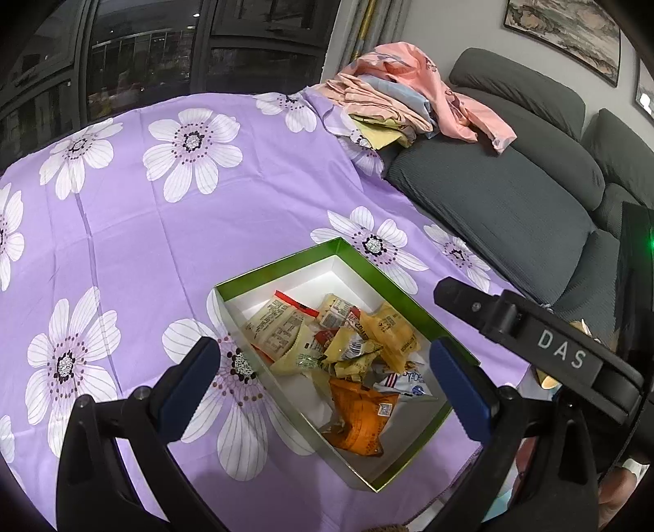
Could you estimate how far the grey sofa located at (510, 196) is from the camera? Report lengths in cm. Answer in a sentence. From the lens, the grey sofa located at (510, 196) is about 54.8 centimetres away.
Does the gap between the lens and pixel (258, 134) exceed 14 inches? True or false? True
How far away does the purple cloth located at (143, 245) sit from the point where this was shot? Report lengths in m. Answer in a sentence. The range from the camera to the purple cloth located at (143, 245) is 0.366 metres.
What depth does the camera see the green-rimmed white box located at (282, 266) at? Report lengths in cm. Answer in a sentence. The range from the camera to the green-rimmed white box located at (282, 266) is 32.6 centimetres.
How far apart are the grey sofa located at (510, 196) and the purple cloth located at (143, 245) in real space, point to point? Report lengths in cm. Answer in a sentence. The actual distance between the grey sofa located at (510, 196) and the purple cloth located at (143, 245) is close to 88.4 centimetres.
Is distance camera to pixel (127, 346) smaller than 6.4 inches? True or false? False
